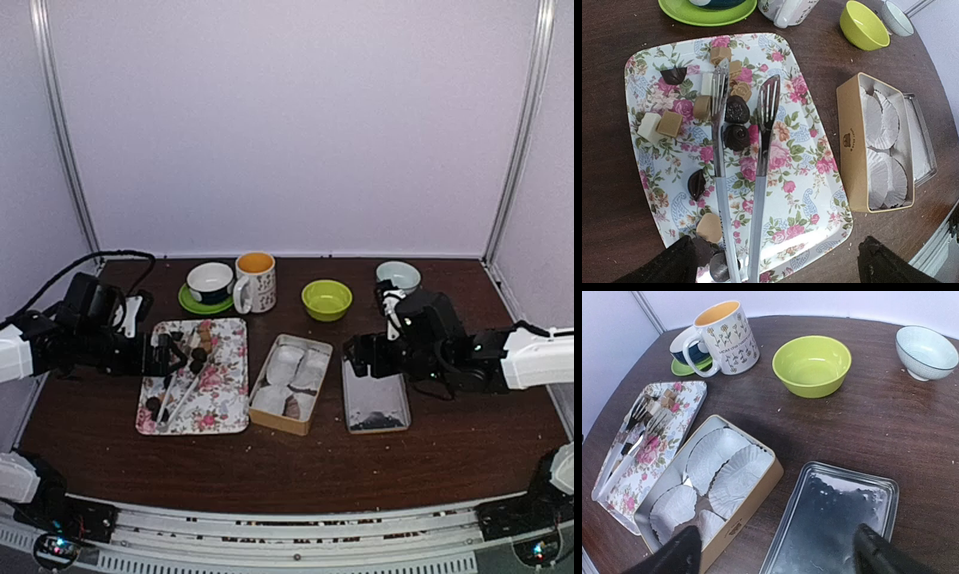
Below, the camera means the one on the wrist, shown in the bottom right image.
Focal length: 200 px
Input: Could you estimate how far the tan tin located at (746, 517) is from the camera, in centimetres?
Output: 21.5 centimetres
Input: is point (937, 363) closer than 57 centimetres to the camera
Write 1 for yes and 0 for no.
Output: 1
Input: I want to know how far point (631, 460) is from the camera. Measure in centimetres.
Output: 31.7 centimetres
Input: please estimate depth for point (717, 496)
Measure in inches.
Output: 9.3 inches
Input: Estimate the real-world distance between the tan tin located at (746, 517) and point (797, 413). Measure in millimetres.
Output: 158 millimetres
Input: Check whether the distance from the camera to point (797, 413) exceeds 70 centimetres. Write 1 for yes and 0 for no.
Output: 0
